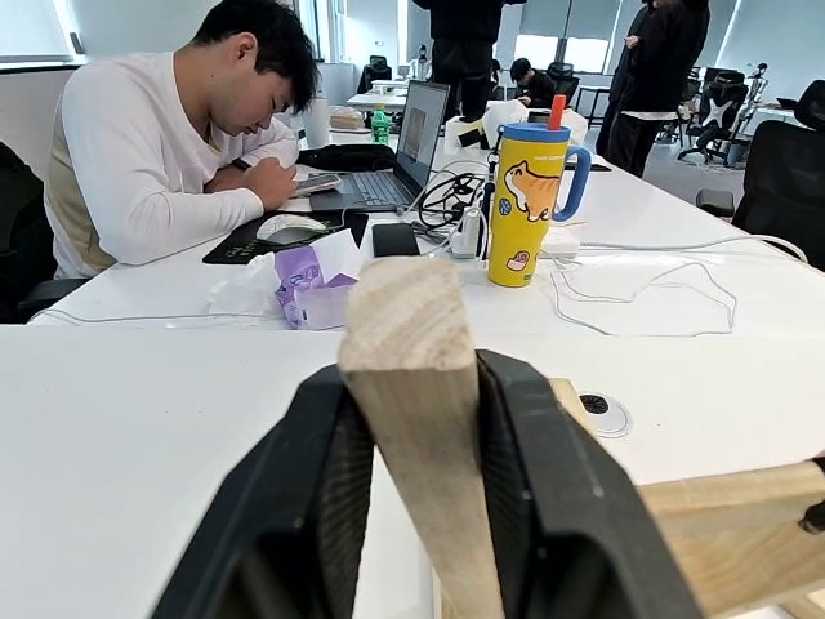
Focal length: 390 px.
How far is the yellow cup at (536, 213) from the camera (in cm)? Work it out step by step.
True size ≈ 18.2 cm
Edge pixels: (526, 285), (549, 129)
Size in pixels = √((549 - 526)² + (285 - 129)²) = 158 px
Distance = focal length · true size / size in pixels = 390 · 18.2 / 158 = 44.9 cm
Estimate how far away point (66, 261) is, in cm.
77.2
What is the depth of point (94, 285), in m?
0.489
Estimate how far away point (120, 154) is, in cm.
56.0
